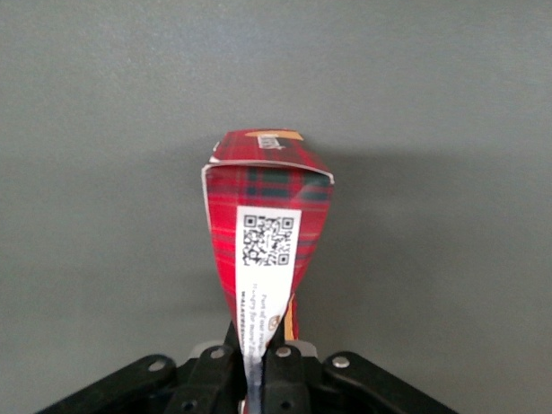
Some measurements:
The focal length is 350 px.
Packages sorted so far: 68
1. Is the surface at x=547, y=375 or is the tartan carton at x=268, y=224 the farther one from the camera?
surface at x=547, y=375
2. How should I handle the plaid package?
Grip it gently so that you don't crush or crease it.
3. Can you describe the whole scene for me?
A red tartan package with a white label carrying a QR code stands out against a plain grey surface. Black gripper fingers with metal screws reach in from the bottom edge, around the lower end of the package. A soft shadow falls on the surface to the right.
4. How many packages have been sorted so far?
68 packages
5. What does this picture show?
It shows a red plaid package with a QR code label at the black fingers of a gripper, against a plain grey background.
